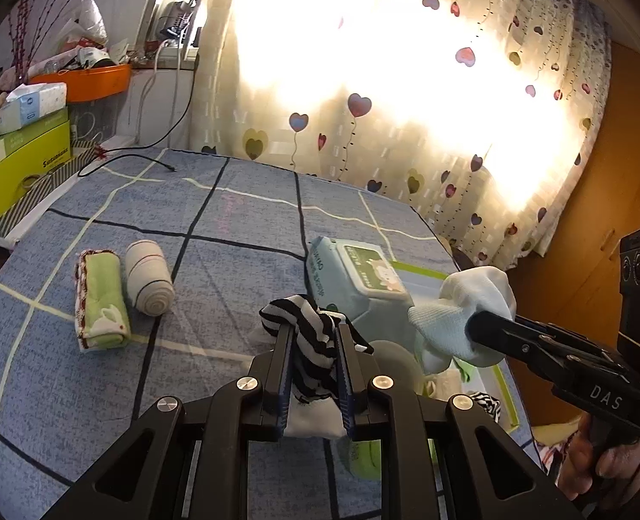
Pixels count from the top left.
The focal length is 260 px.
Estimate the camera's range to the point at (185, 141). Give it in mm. 527 millimeters.
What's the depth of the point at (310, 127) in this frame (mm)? 569 millimeters.
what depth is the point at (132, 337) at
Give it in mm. 194 millimeters.
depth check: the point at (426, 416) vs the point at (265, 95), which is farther The point at (265, 95).
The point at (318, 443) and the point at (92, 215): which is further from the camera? The point at (92, 215).
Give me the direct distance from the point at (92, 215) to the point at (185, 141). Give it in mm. 334 millimeters.
